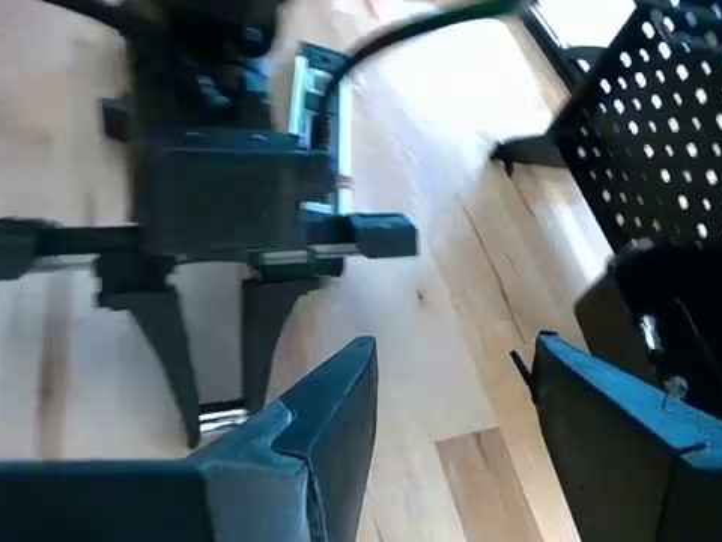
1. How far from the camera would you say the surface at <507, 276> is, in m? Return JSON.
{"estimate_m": 0.346}
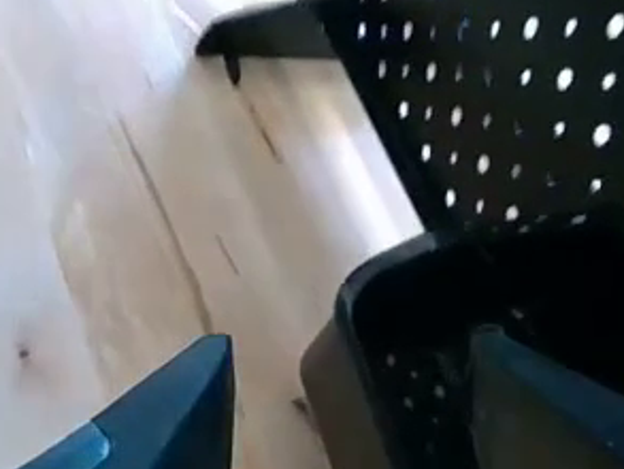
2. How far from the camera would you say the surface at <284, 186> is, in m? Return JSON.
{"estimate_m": 0.316}
